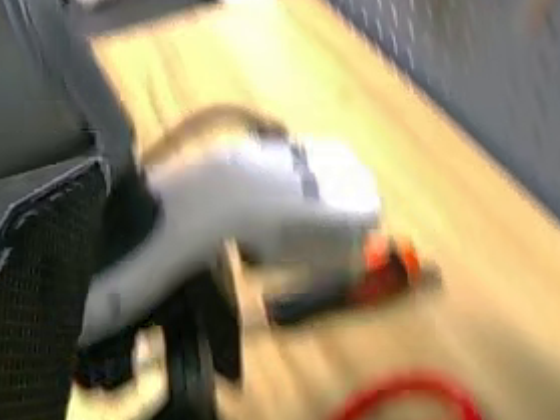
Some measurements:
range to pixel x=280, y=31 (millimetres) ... 653
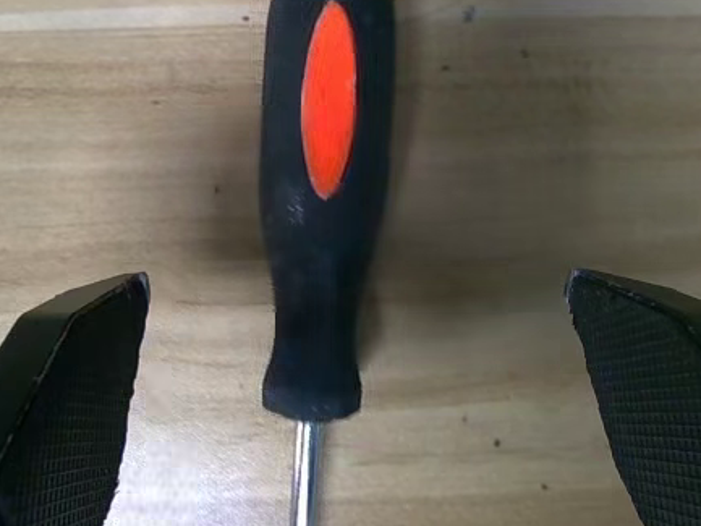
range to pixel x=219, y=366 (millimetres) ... 133
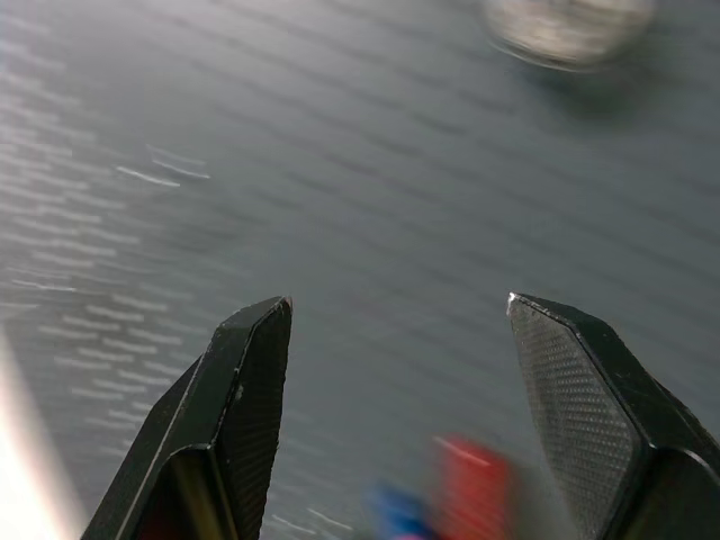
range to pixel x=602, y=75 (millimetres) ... 211
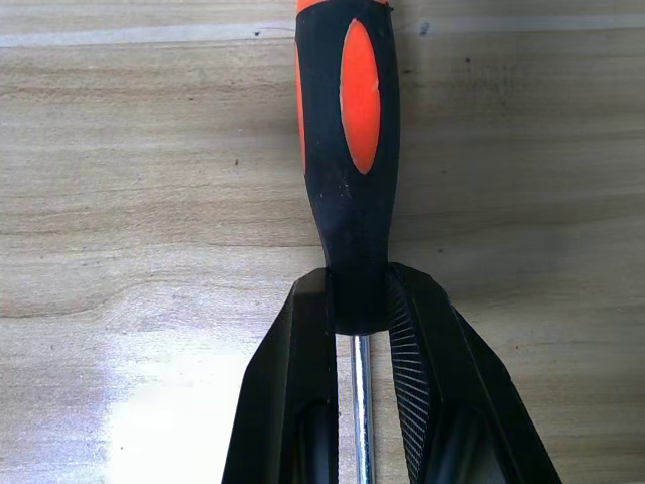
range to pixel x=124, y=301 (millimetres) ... 121
